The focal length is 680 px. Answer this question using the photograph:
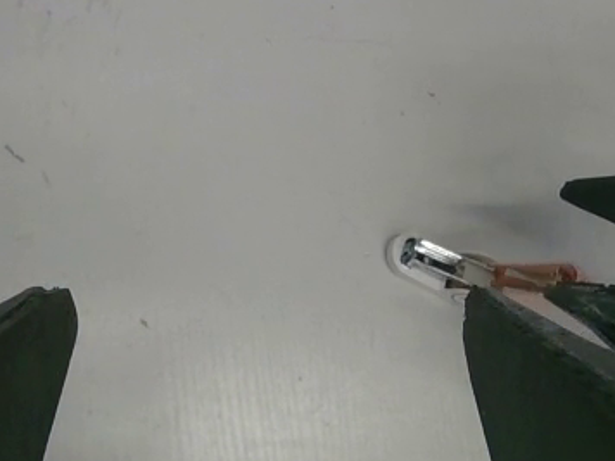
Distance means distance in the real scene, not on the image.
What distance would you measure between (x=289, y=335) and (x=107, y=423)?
0.105 meters

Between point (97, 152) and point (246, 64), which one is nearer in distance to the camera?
point (97, 152)

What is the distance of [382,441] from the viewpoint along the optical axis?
14.85 inches

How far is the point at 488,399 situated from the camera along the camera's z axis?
135mm

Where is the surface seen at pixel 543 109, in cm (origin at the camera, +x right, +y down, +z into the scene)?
(16.2, -8.4, 47.7)

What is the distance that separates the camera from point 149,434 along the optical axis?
33.4cm

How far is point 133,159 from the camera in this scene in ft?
1.197

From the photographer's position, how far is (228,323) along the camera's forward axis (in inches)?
14.25

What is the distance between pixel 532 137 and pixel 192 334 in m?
0.269

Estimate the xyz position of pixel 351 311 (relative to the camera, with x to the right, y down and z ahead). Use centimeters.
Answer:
(2.4, 4.6, 38.9)

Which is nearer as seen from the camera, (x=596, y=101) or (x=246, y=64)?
(x=246, y=64)

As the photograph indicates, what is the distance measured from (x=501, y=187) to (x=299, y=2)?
177mm

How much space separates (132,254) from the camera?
352mm

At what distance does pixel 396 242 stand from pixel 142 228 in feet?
0.492

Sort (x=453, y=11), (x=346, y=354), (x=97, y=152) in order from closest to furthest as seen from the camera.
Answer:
(x=97, y=152)
(x=346, y=354)
(x=453, y=11)

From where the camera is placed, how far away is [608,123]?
49.6 centimetres

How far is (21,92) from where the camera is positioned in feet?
1.153

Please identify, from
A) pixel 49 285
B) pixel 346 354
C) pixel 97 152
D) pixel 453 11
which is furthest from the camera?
pixel 453 11

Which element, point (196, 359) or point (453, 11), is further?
point (453, 11)

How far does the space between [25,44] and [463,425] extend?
1.073 ft

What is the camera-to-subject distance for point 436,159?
0.435 m

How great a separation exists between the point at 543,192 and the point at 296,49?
189mm

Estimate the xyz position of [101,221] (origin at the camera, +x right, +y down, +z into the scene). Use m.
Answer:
(-0.109, -0.005, 0.350)
